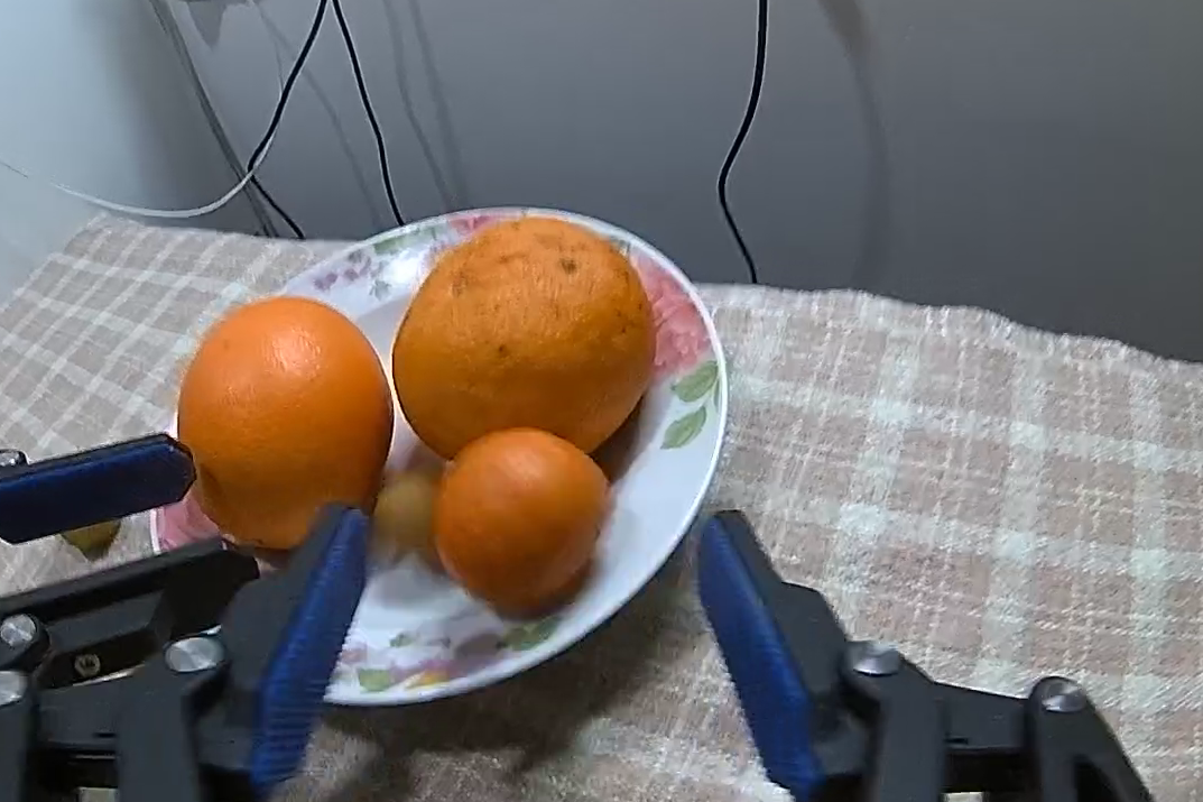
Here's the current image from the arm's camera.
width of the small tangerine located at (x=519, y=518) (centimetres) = 4
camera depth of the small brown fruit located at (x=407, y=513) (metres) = 0.19
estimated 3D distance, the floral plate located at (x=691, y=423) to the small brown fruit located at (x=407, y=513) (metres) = 0.08
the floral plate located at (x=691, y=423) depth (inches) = 7
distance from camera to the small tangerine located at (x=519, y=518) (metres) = 0.14
